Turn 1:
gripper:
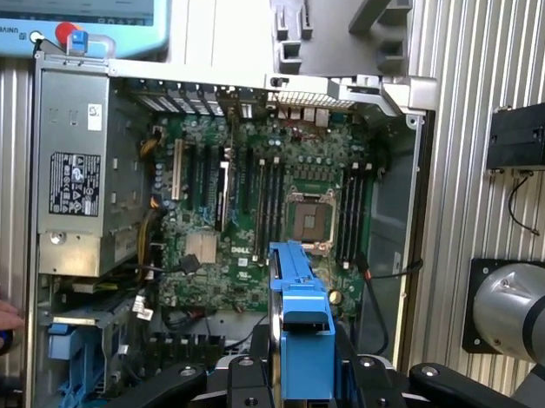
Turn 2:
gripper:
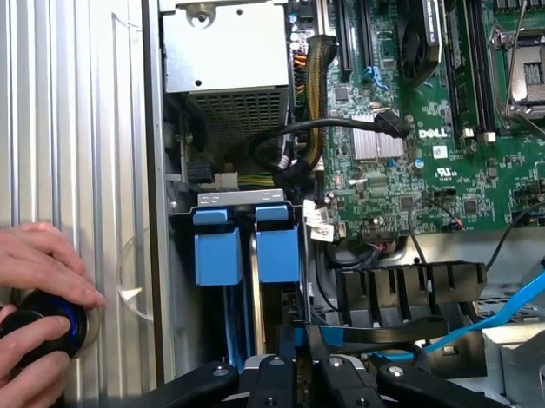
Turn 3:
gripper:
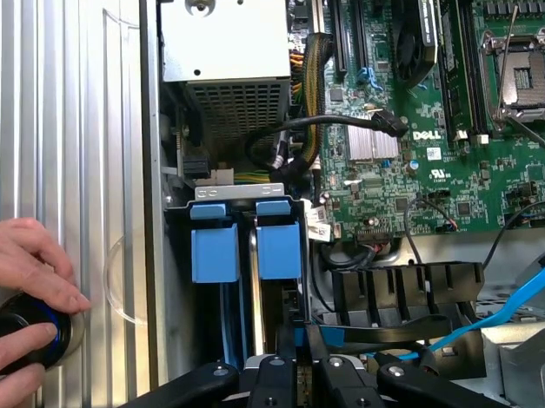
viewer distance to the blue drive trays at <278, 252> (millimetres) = 169
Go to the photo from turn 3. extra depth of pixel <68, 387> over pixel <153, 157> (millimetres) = 150
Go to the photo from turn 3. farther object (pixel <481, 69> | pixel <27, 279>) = pixel <481, 69>
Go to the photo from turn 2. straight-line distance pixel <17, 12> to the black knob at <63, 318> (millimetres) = 322
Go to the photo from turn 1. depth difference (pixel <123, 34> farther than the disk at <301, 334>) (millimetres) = 350
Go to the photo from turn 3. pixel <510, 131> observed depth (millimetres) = 324
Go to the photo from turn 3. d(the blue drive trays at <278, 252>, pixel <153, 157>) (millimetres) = 75
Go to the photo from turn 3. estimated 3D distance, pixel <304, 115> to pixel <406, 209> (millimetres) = 130
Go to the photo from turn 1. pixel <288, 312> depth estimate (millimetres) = 115
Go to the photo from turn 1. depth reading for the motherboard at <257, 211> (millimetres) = 510
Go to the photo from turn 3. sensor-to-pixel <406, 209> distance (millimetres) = 301
